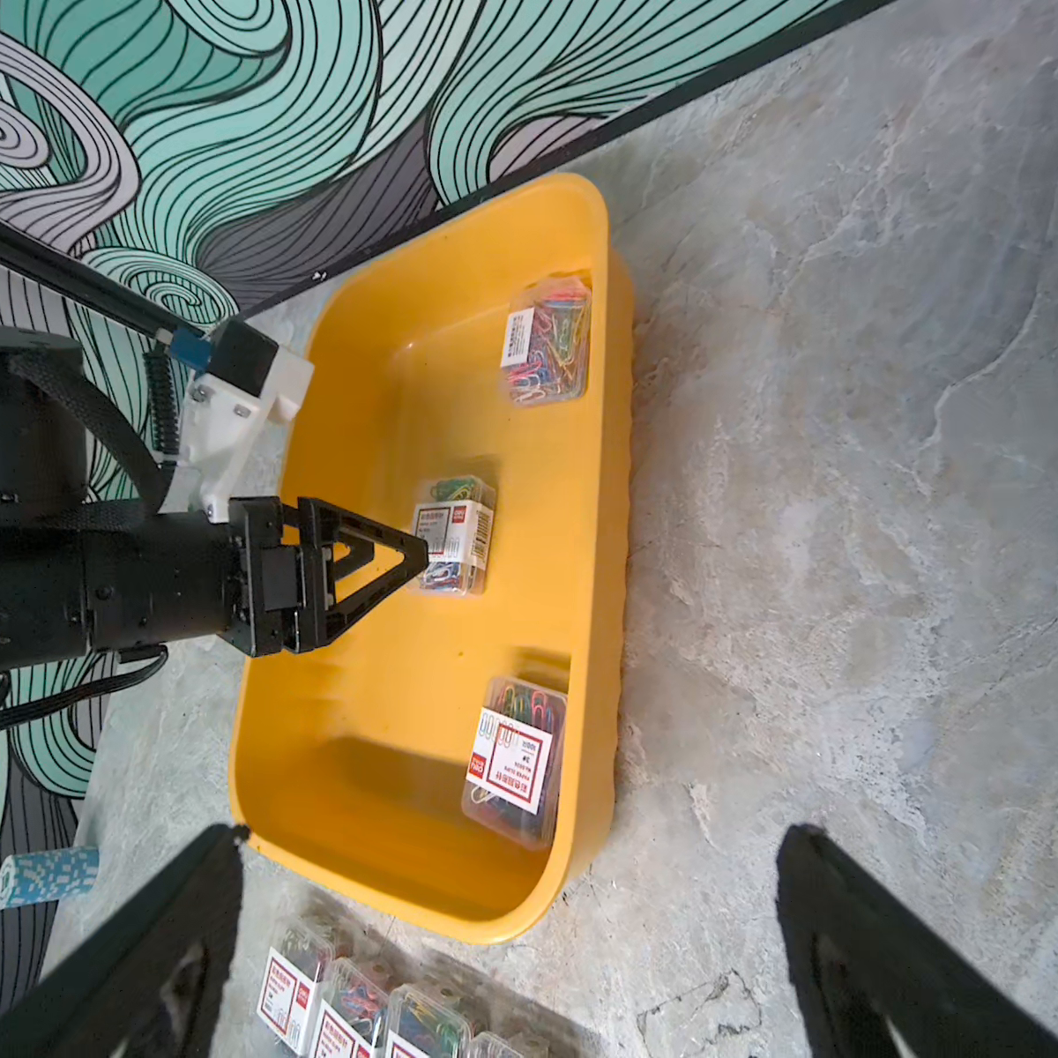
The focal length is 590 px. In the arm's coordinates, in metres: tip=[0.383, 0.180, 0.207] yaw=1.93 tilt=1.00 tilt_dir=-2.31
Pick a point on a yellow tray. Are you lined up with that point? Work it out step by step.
Yellow tray: pixel (357, 718)
Going straight down, the gripper lands at: (783, 814)
Error right in the picture ≈ -0.257 m
Error up in the picture ≈ 0.047 m
Picture right, in the arm's axes = (cos(yaw), sin(yaw)) = (cos(1.93), sin(1.93)) = (-0.352, 0.936)
Picture up, in the arm's axes = (-sin(yaw), cos(yaw)) = (-0.936, -0.352)
Move = error right × picture right + error up × picture up = -0.257 × (-0.352, 0.936) + 0.047 × (-0.936, -0.352) = (0.046, -0.257) m
New position = tip + move = (0.383, 0.180) + (0.046, -0.257) = (0.429, -0.077) m
Distance to move = √(0.046² + (-0.257)²) = 0.261 m
Lined up (within 0.02 m)? 0.261 ≥ 0.02, so no
